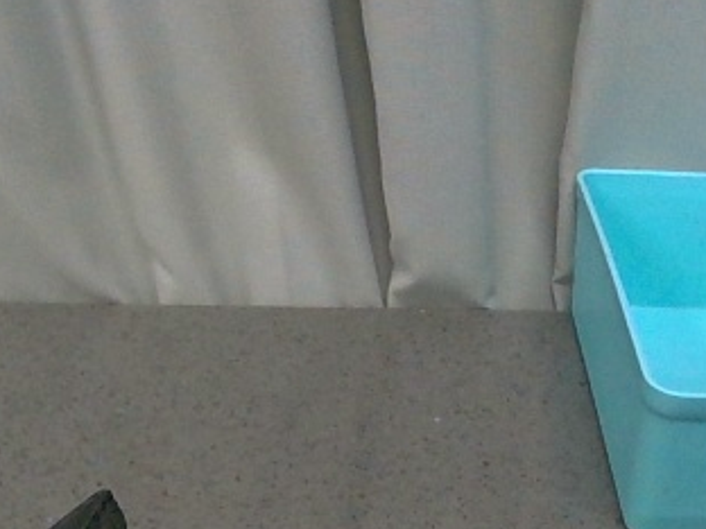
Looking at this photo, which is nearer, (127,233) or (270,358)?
(270,358)

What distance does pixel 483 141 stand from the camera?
581 mm

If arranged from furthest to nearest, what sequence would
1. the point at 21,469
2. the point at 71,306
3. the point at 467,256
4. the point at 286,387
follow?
1. the point at 71,306
2. the point at 467,256
3. the point at 286,387
4. the point at 21,469

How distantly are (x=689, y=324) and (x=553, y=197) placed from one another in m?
0.132

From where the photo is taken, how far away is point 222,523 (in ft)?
1.512

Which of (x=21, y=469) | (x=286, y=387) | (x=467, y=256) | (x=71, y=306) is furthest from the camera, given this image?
(x=71, y=306)

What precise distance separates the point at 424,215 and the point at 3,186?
274mm

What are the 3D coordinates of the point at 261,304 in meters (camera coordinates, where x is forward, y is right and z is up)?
(0.653, -0.065, -0.029)

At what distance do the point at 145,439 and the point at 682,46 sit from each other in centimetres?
39.3

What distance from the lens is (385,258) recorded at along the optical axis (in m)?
0.628

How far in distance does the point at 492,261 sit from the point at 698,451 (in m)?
0.255

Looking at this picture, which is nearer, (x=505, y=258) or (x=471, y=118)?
(x=471, y=118)

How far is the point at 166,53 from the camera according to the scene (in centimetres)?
58.0

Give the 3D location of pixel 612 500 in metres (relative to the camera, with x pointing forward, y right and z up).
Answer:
(0.469, 0.139, -0.127)

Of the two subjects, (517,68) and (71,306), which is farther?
(71,306)

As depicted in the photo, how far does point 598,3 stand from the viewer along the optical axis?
0.524 m

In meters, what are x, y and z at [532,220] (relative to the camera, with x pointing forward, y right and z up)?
(0.626, 0.125, 0.030)

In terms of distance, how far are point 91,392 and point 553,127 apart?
0.339 m

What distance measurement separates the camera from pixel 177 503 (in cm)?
47.5

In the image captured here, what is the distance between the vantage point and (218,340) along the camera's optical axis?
0.615m

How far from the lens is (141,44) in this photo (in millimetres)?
575

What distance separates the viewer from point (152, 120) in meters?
0.598

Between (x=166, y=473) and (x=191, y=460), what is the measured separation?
1.7cm
